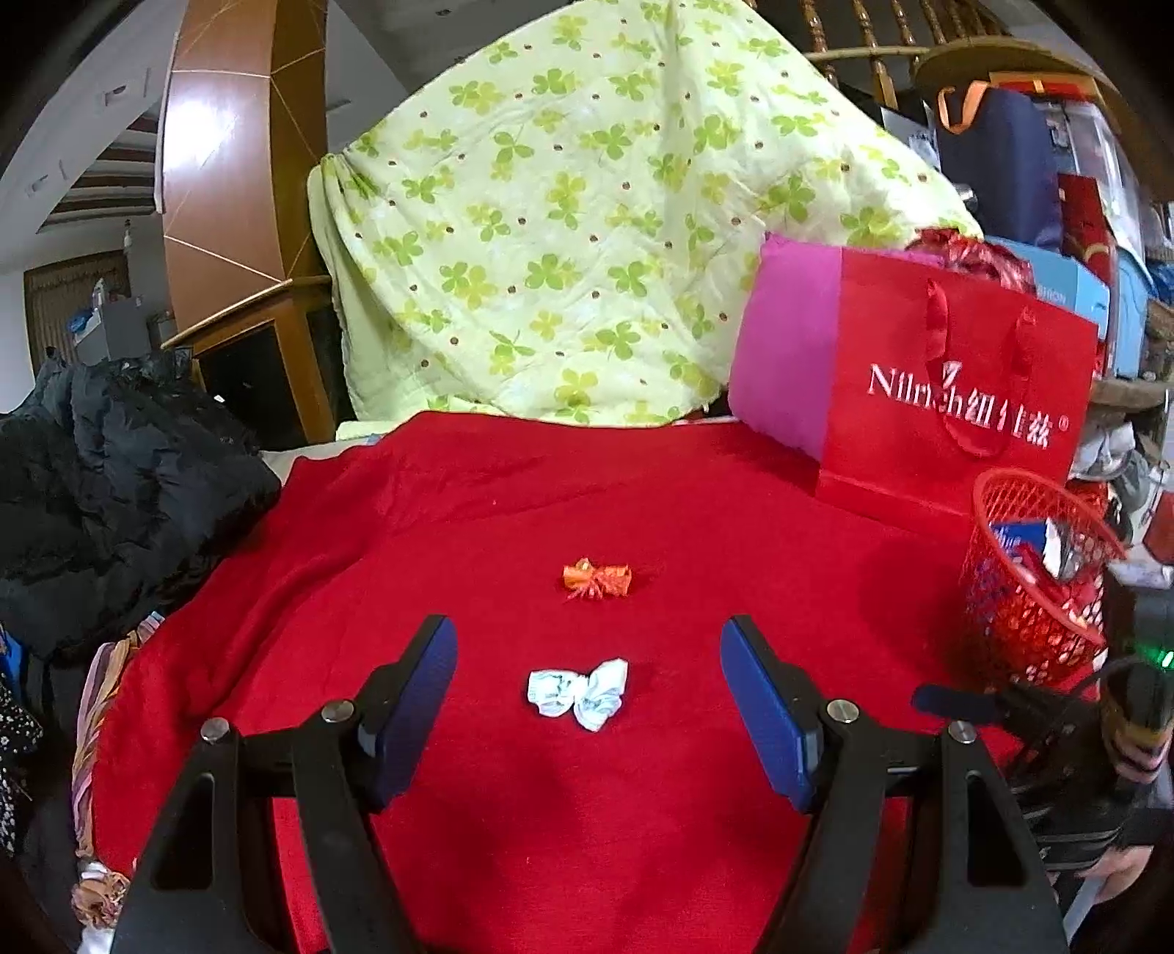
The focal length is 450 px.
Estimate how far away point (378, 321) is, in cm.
95.1
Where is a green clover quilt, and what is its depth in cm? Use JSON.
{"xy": [588, 221], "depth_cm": 91.8}
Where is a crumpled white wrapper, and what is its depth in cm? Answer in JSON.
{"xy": [580, 694], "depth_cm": 33.6}
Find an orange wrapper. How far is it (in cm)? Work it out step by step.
Position in the image: (599, 578)
Opposite edges: (561, 577), (631, 581)
Span in the image = sqrt((631 - 561)**2 + (581 - 577)**2) = 70 px
Real span ~ 7.2 cm
Distance from the camera = focal length * real span / span in the image = 450 * 7.2 / 70 = 46.3 cm
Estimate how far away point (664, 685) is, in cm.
35.2
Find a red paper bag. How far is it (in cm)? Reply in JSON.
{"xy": [954, 382], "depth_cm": 37.1}
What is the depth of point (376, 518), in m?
0.624
